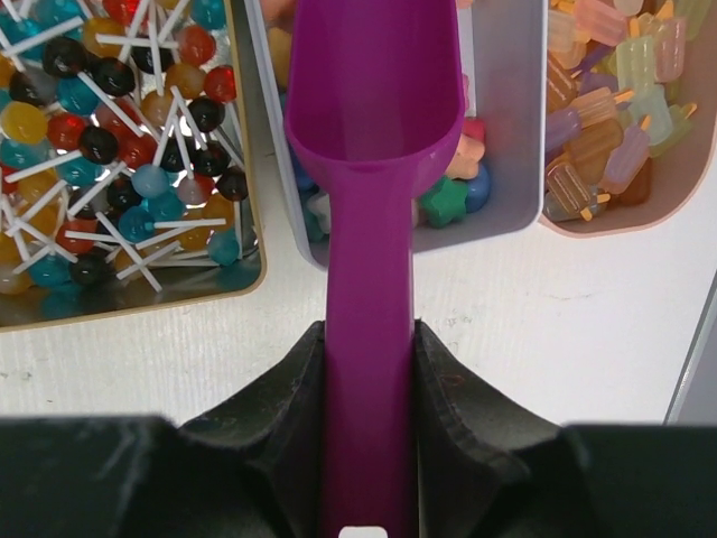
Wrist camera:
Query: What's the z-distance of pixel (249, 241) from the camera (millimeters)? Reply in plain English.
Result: 217 mm or so.
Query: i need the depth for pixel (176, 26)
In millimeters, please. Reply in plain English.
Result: I'd estimate 185 mm.
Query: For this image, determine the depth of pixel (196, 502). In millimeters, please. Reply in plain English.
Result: Approximately 43 mm.
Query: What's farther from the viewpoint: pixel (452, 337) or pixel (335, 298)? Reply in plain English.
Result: Pixel (452, 337) is the more distant one.
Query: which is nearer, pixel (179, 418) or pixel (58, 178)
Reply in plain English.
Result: Pixel (58, 178) is closer to the camera.
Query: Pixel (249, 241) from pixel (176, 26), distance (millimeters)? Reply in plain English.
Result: About 88 mm apart.
